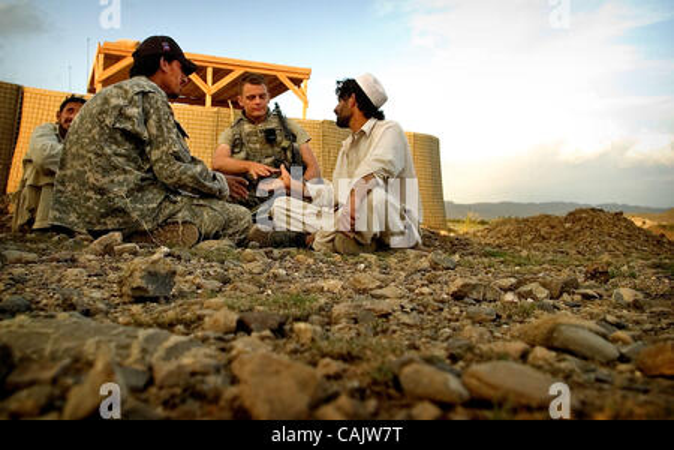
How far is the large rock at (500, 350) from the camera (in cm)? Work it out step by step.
Endpoints: (477, 350), (529, 350)
True span ≈ 15.0 cm
Apparent span = 529 - 477 = 52 px
Focal length ≈ 450 px
Distance from the camera = focal length · true span / apparent span = 450 · 15.0 / 52 = 129.8 cm
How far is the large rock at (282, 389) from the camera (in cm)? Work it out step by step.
Endpoints: (238, 385), (322, 385)
True span ≈ 17.3 cm
Apparent span = 322 - 238 = 84 px
Distance from the camera = focal length · true span / apparent span = 450 · 17.3 / 84 = 92.7 cm
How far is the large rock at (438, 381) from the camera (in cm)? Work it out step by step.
Endpoints: (398, 378), (467, 391)
True span ≈ 15.5 cm
Apparent span = √((467 - 398)² + (391 - 378)²) = 70 px
Distance from the camera = focal length · true span / apparent span = 450 · 15.5 / 70 = 99.6 cm
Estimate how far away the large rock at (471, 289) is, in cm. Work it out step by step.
Endpoints: (448, 287), (502, 292)
True span ≈ 25.4 cm
Apparent span = √((502 - 448)² + (292 - 287)²) = 54 px
Distance from the camera = focal length · true span / apparent span = 450 · 25.4 / 54 = 211.7 cm
